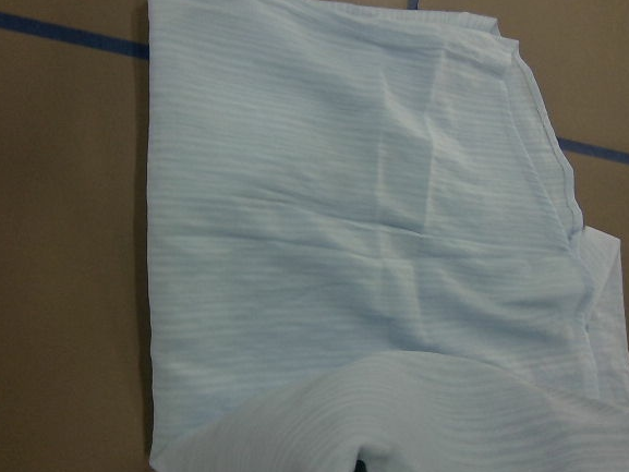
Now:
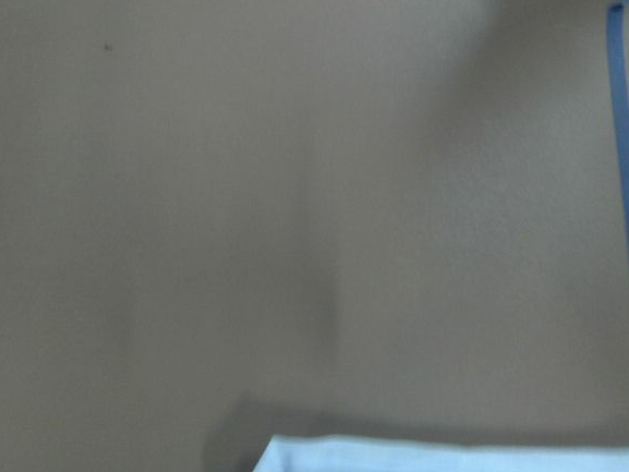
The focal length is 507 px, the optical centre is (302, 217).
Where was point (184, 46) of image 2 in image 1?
out of view
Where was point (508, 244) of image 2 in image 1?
out of view
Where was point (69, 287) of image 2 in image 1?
out of view
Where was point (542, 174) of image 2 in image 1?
out of view
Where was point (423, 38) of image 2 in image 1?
out of view
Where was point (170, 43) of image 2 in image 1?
out of view
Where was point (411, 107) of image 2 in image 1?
out of view
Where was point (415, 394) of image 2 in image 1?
out of view
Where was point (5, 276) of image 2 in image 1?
out of view
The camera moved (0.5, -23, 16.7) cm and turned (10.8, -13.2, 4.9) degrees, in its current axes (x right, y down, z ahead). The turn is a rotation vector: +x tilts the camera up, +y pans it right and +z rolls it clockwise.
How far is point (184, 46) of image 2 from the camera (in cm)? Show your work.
In image 1: out of view, so can't triangulate
Depth ≈ 27.3 cm
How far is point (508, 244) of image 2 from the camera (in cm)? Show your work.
In image 1: out of view, so can't triangulate
Depth ≈ 25.4 cm
